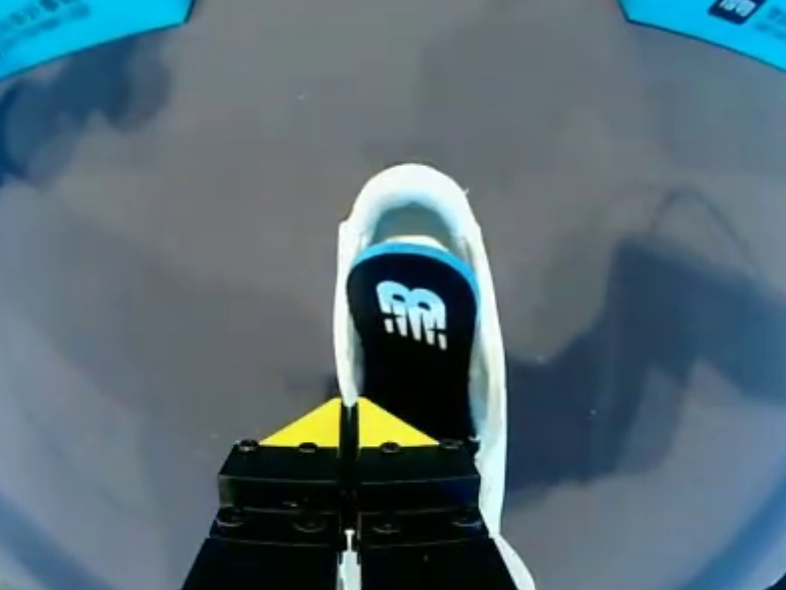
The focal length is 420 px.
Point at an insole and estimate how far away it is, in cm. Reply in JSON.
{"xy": [409, 294], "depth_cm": 15.2}
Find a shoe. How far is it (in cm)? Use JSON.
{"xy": [417, 343], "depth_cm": 16.0}
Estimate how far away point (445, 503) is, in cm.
7.1
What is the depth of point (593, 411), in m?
0.247
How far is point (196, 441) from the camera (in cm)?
27.2
